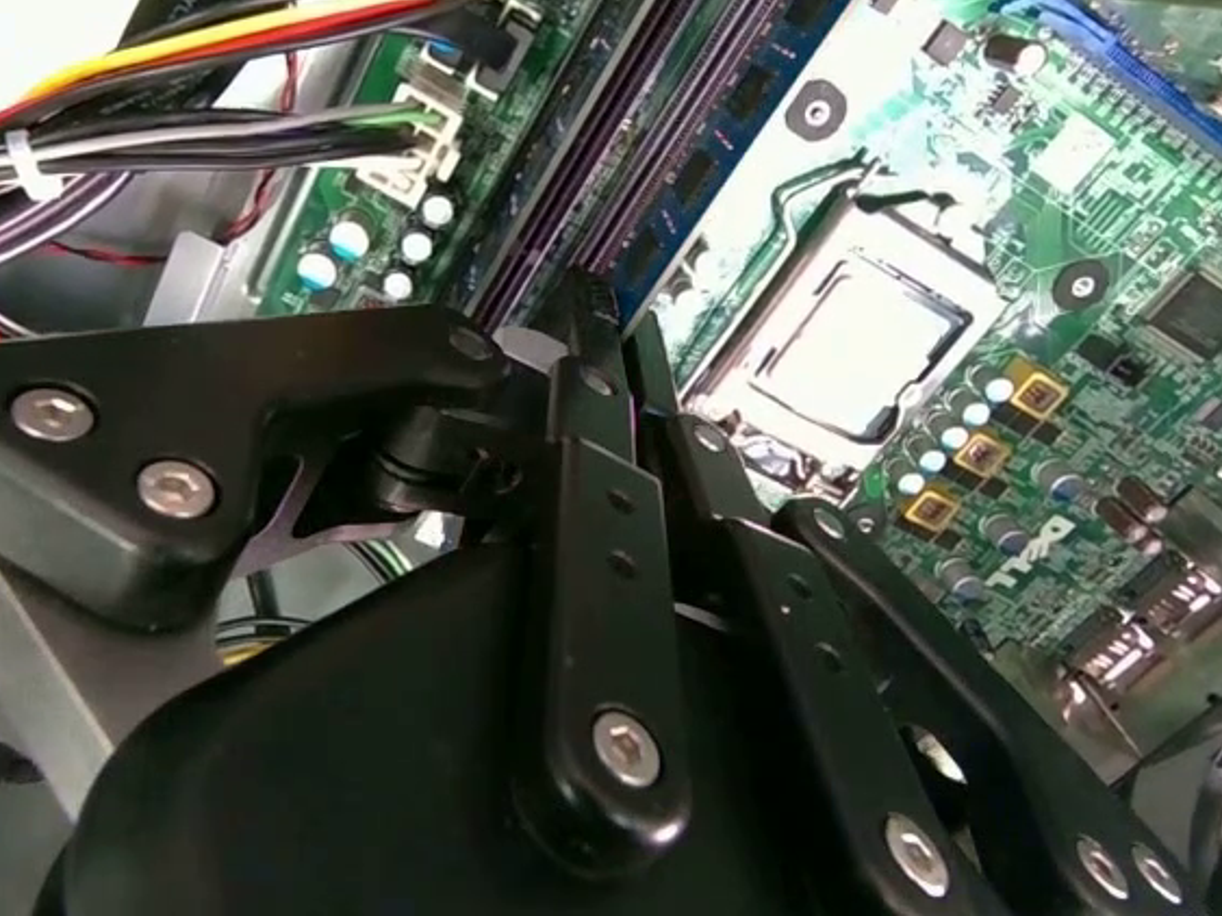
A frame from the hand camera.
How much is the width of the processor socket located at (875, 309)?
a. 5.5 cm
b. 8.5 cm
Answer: a. 5.5 cm
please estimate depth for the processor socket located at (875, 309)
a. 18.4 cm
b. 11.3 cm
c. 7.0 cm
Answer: a. 18.4 cm
